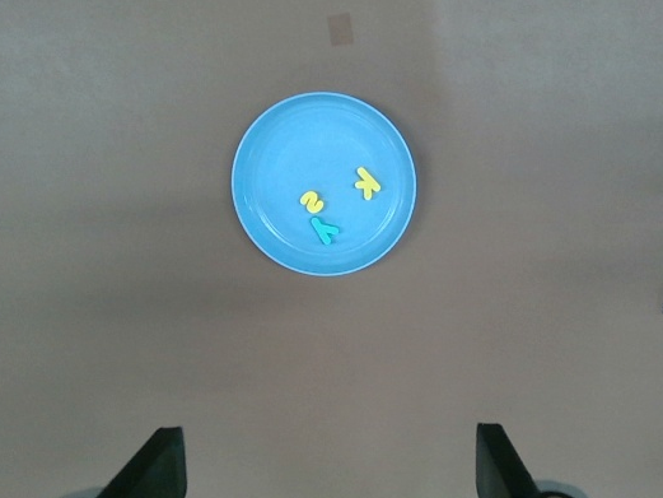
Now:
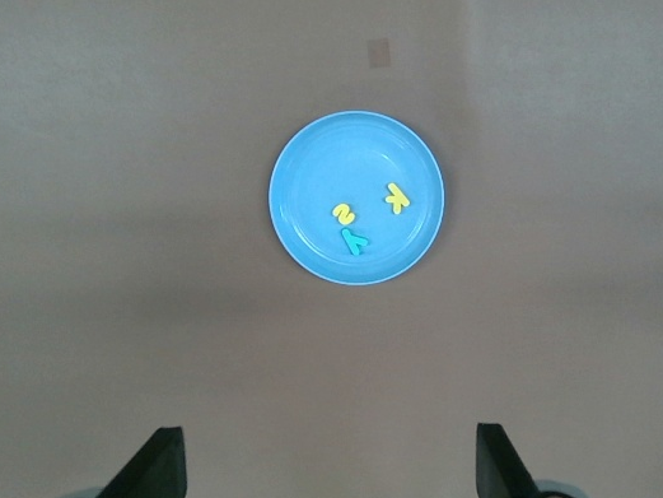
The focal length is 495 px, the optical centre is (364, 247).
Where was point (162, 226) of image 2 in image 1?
[123, 221]
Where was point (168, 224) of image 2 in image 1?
[130, 220]
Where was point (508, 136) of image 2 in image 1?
[482, 113]
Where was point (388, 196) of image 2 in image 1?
[358, 182]
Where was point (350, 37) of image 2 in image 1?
[309, 13]
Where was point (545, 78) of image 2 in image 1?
[519, 49]
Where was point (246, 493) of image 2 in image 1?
[228, 492]
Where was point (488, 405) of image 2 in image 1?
[475, 395]
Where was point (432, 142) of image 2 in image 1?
[401, 122]
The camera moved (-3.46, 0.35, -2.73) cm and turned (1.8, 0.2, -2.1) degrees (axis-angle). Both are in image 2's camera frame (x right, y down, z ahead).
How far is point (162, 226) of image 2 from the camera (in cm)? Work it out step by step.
Match in image 1: (123, 221)
Lens distortion: small
With the camera's turn undone = (123, 221) rotated by (-1.8, -0.2, 2.1) degrees = (122, 228)
Shift in x = 122 - 162 = -40 px
Pixels from centre = 122 - 364 = -242 px
Depth = (focal length * move right - pixels from centre * move ahead) / shift = (495 * (-3.46) - (-242) * (-2.73)) / (-40) = (-1712.7 - 660.66) / (-40) = -2373.36 / (-40) = 59.3 cm
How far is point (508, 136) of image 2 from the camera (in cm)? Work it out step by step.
Match in image 1: (482, 113)
Lens distortion: small
With the camera's turn undone = (482, 113) rotated by (-1.8, -0.2, 2.1) degrees = (484, 134)
Shift in x = 484 - 508 = -24 px
Pixels from centre = 484 - 364 = 120 px
Depth = (focal length * move right - pixels from centre * move ahead) / shift = (495 * (-3.46) - 120 * (-2.73)) / (-24) = (-1712.7 - (-327.6)) / (-24) = -1385.1 / (-24) = 57.7 cm
